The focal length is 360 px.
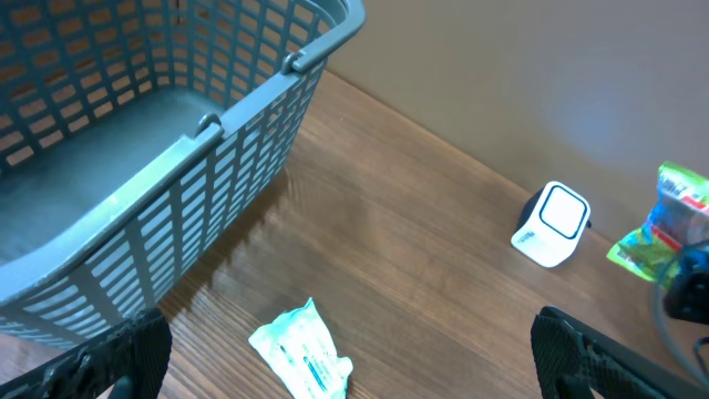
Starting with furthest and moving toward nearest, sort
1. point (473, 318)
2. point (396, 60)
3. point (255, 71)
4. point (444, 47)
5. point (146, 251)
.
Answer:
point (396, 60) → point (444, 47) → point (473, 318) → point (255, 71) → point (146, 251)

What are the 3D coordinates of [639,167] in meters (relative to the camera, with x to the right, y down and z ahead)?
(0.493, -0.056, 0.615)

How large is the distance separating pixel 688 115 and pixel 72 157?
86.7 centimetres

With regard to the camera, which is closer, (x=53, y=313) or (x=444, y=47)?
(x=53, y=313)

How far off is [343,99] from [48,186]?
1.623 feet

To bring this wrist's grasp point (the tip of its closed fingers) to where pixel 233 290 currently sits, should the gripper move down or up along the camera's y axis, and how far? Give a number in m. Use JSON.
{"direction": "down", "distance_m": 0.078}

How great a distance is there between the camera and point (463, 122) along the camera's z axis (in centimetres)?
70.9

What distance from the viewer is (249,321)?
1.400 feet

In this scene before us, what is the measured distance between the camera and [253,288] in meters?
0.451

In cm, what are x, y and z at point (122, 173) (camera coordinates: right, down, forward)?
(-30.3, -3.5, 46.5)

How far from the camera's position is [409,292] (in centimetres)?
51.8

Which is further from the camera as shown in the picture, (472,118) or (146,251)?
(472,118)

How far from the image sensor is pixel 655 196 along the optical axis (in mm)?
636

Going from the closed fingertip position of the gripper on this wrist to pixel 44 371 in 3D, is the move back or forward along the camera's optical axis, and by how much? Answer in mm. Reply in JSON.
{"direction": "back", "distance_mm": 33}

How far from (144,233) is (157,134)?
12.55 inches

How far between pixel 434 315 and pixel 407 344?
0.210ft

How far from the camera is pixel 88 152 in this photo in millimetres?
462

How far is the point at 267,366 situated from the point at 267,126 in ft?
0.878

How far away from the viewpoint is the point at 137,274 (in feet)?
0.893

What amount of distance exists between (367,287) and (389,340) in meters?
0.075

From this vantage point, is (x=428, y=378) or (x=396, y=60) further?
(x=396, y=60)

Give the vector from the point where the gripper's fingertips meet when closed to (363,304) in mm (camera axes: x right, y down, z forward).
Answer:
(13, 107, 390)

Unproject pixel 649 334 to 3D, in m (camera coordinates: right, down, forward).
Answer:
(0.511, 0.232, 0.616)

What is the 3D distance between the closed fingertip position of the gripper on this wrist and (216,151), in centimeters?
20.5

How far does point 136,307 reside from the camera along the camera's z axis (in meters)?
0.321

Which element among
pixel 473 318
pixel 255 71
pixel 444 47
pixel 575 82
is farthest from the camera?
pixel 444 47

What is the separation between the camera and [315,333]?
0.419 m
